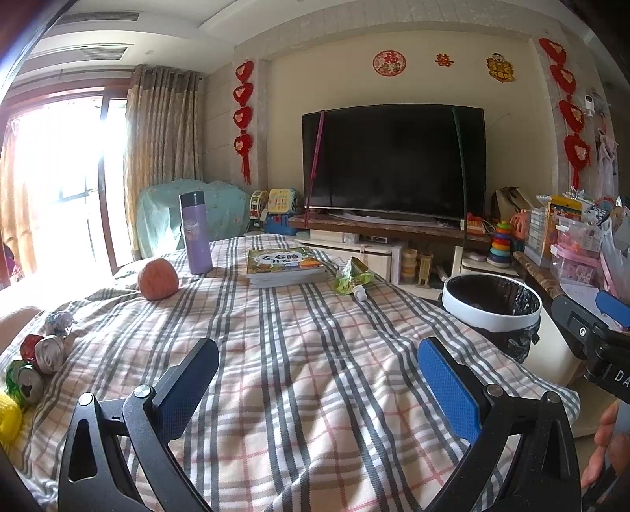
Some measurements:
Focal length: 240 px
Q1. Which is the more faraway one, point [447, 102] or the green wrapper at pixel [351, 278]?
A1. point [447, 102]

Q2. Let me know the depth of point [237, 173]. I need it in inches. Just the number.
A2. 80.5

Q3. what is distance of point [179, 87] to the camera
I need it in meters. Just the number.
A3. 1.760

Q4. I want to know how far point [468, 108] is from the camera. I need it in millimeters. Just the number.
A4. 955

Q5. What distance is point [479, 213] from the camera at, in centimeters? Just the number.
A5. 113.5

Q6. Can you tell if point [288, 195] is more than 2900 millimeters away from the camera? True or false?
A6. false

